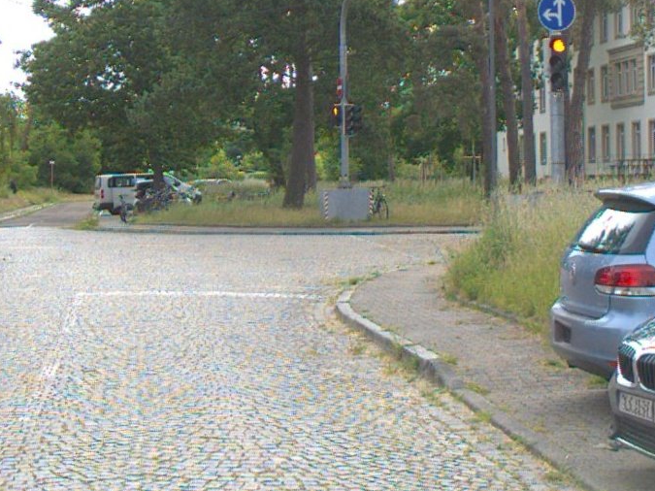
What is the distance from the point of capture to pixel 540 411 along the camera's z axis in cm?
1077

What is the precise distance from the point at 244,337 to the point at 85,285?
8.06 meters

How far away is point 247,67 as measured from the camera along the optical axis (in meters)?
49.8

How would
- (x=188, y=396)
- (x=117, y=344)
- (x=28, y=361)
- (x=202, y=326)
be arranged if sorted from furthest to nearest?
(x=202, y=326), (x=117, y=344), (x=28, y=361), (x=188, y=396)

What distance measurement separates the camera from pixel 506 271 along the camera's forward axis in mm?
16740

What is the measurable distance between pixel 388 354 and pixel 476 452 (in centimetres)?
478

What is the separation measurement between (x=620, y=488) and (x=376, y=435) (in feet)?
6.51

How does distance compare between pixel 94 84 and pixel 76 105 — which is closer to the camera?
pixel 76 105

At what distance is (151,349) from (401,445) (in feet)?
18.1

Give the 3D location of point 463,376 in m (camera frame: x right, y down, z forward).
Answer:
(1.04, 0.96, 12.17)

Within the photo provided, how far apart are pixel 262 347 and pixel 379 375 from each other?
85.4 inches

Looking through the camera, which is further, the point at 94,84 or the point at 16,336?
the point at 94,84

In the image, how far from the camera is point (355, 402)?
36.5 ft

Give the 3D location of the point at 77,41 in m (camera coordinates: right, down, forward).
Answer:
(-10.27, -8.01, 63.67)

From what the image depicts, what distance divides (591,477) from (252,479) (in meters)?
1.81

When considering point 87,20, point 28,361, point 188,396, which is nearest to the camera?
point 188,396

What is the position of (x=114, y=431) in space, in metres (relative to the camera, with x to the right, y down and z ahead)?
(-1.32, 1.10, 9.69)

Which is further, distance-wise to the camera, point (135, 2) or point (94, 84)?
point (94, 84)

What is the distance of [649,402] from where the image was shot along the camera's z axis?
7849 millimetres

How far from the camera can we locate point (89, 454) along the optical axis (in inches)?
351

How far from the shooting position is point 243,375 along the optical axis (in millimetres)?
12656

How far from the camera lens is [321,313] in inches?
737

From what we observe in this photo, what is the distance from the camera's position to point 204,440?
941 cm
